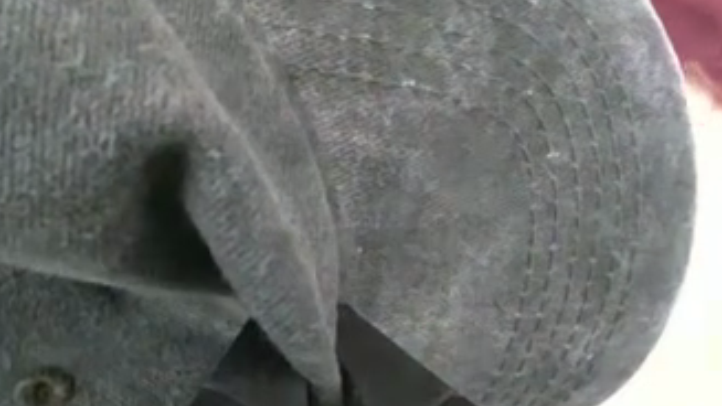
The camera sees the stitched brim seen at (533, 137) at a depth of 5.2 inches.
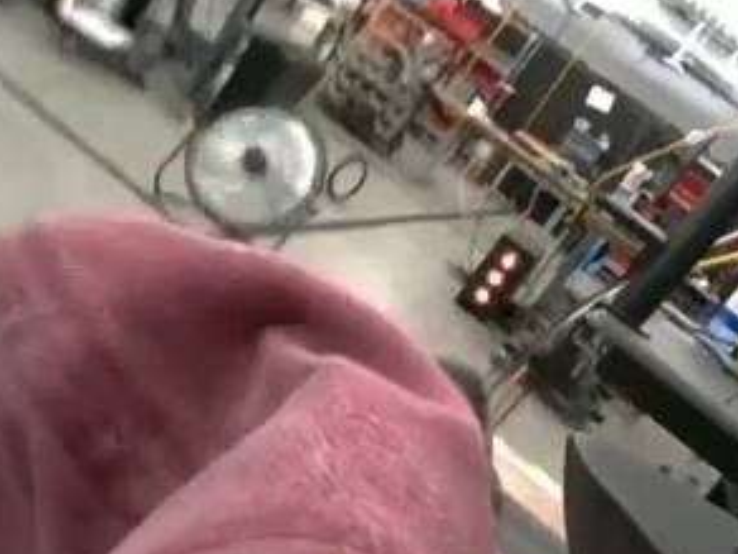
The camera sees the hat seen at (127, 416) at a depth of 5.6 inches.
